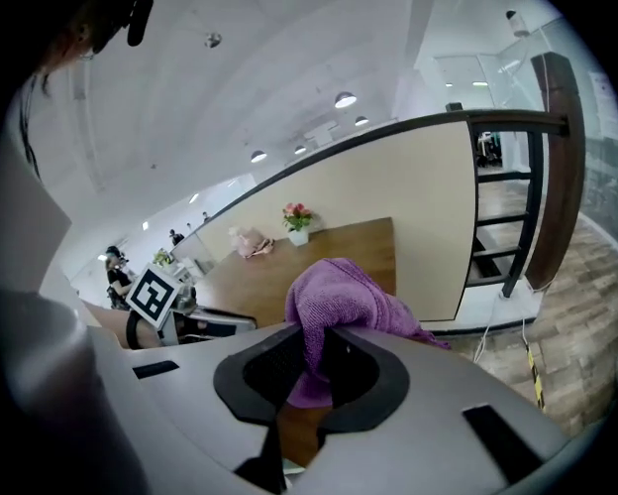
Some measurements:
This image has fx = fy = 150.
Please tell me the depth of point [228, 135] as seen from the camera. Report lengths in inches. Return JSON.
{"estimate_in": 144.6}
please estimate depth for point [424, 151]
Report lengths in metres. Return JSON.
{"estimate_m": 0.312}
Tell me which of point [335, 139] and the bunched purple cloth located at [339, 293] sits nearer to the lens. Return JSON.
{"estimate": "bunched purple cloth located at [339, 293]"}
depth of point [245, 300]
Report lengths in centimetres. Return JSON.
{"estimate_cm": 41.2}
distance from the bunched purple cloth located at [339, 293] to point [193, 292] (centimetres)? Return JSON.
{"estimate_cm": 24.5}
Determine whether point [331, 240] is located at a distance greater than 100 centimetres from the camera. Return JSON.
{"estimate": false}
